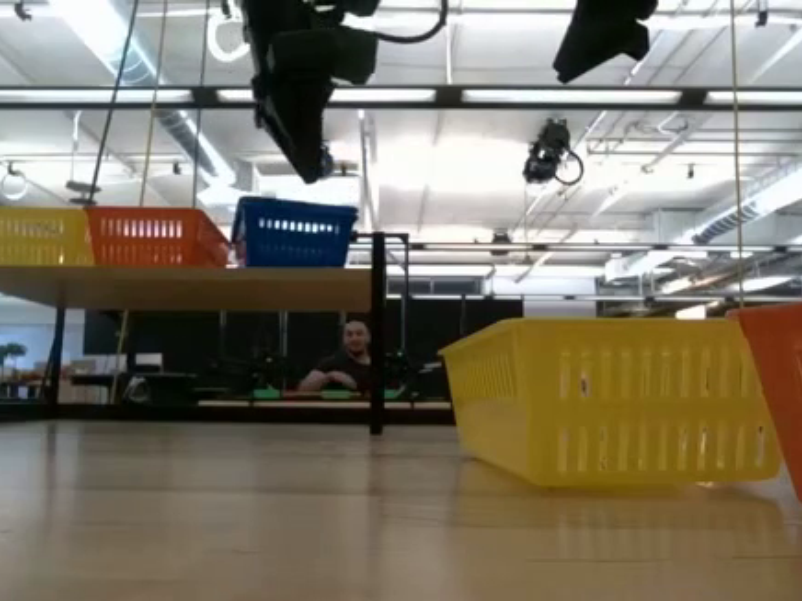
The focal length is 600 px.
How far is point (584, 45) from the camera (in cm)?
54.7
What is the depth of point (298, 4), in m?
0.516
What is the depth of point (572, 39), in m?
0.552
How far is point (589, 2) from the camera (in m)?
0.544
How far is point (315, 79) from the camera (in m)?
0.498
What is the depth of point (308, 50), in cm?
45.1
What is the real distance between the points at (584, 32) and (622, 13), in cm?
3.4
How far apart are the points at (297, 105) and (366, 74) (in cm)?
8.6
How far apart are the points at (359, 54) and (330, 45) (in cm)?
8.4
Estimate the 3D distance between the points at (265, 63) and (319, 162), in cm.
9.3
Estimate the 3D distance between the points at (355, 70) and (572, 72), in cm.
21.2
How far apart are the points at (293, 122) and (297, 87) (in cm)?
3.0
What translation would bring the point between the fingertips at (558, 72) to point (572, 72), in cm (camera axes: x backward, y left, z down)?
-0.5, -1.6, -0.2
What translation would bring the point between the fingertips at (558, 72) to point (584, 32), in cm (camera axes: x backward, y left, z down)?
3.3, -1.3, -2.2
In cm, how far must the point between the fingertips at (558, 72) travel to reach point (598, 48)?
4.5
